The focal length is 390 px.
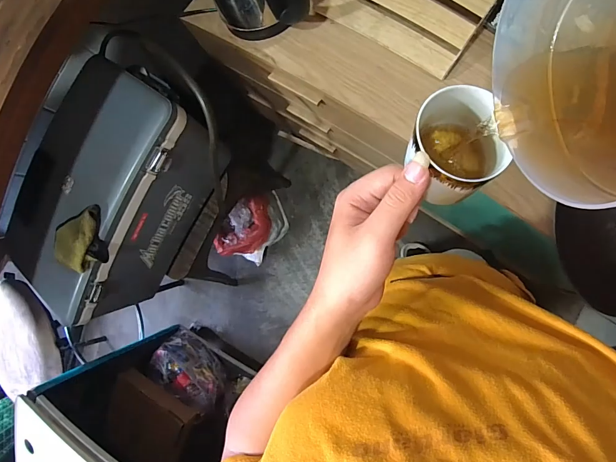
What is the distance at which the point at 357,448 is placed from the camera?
0.191 metres

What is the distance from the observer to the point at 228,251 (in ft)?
4.059

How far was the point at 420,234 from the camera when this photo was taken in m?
1.410

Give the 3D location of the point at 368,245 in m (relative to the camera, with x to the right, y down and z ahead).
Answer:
(0.039, 0.009, 0.244)

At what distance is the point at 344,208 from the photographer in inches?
10.81

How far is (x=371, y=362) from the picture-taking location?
27.0cm

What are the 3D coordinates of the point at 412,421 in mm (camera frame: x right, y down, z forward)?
(55, 109, 195)

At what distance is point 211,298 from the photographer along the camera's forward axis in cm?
146.6

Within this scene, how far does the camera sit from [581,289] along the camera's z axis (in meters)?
0.543

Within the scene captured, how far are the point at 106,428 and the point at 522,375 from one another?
46.20 inches

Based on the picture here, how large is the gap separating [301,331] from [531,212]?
1.688 feet

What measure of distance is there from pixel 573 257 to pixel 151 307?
5.285 ft

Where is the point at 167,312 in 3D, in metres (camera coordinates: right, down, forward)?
(-0.627, 0.336, 1.572)

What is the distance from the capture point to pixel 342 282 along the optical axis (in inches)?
10.29

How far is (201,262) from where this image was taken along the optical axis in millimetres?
1091
